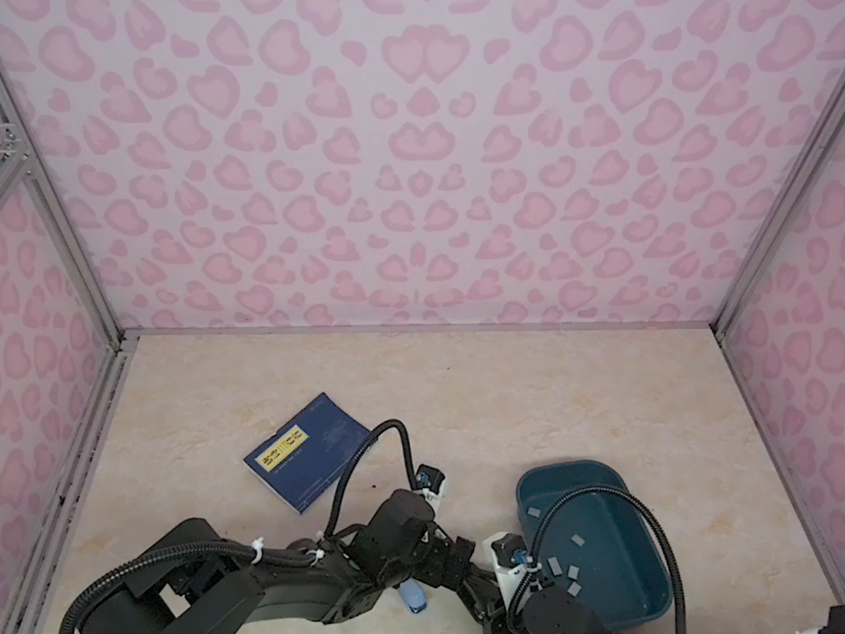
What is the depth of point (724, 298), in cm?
121.8
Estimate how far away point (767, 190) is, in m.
1.049
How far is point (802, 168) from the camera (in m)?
0.988
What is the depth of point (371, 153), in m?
0.997
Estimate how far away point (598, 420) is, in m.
1.099
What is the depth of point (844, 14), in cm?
83.9
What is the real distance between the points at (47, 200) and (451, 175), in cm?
64.5
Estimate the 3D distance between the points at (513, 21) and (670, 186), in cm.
38.2
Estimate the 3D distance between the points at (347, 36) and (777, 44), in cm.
58.8
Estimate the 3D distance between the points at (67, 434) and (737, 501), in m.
1.120
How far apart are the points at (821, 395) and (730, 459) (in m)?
0.169
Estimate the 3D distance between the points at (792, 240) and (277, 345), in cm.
91.5
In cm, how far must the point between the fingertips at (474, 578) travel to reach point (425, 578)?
7.2
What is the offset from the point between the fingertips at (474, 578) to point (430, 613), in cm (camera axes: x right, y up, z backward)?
-5.6, -5.9, -3.4
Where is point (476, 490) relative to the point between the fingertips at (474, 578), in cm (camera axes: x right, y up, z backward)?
2.7, 8.9, -16.2
